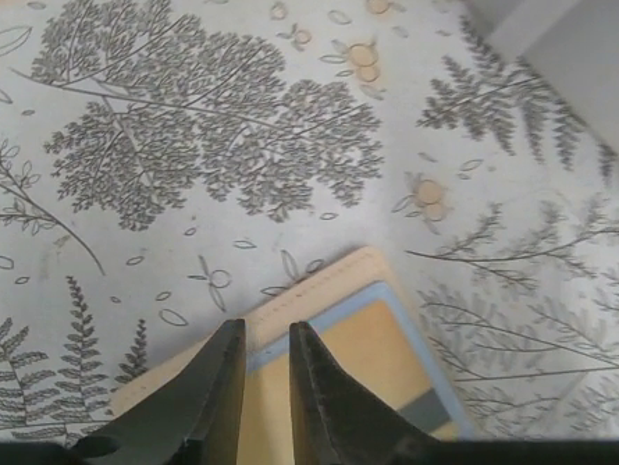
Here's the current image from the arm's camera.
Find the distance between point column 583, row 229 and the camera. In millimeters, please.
The depth is 243 mm.
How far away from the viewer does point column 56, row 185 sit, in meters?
0.202 m or so.
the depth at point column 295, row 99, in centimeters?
22.9 cm.
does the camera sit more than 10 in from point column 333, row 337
No
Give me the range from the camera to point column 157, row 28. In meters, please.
Estimated at 0.223 m.
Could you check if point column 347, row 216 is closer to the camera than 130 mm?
No
